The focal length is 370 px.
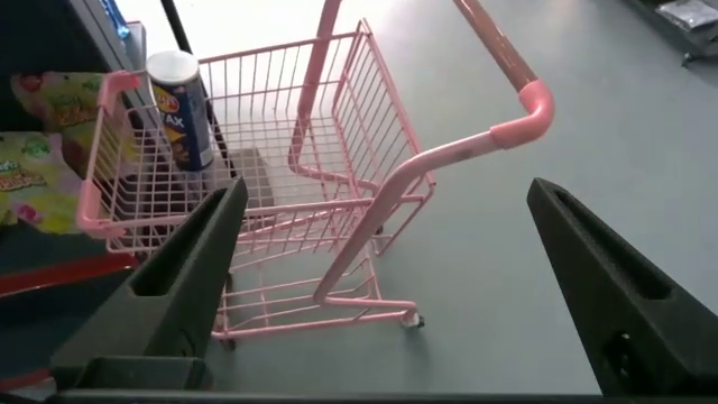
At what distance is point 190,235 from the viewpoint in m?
0.10

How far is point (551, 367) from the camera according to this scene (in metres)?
1.11

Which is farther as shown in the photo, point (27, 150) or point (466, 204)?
point (466, 204)

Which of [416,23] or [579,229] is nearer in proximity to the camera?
[579,229]

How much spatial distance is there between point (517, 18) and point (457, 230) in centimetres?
151.0

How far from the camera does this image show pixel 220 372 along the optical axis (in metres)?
1.02

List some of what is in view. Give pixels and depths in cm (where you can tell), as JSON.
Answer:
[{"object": "pink cart", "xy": [527, 107]}, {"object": "dark blue chip can", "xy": [180, 110], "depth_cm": 54.2}]

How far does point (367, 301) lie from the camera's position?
0.85 metres

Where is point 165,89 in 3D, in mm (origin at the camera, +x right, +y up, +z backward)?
(-266, 157, -508)

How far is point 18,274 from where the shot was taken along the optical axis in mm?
641

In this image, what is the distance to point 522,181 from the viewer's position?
58.06 inches

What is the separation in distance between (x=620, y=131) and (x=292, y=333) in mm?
1697

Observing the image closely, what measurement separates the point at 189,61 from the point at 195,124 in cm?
9.7

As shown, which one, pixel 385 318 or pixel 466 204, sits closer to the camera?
pixel 385 318

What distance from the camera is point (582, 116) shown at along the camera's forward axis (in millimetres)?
1736

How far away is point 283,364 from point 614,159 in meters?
1.58

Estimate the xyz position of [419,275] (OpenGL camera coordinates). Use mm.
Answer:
(201, -241, -1228)

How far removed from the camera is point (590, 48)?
2.03 m
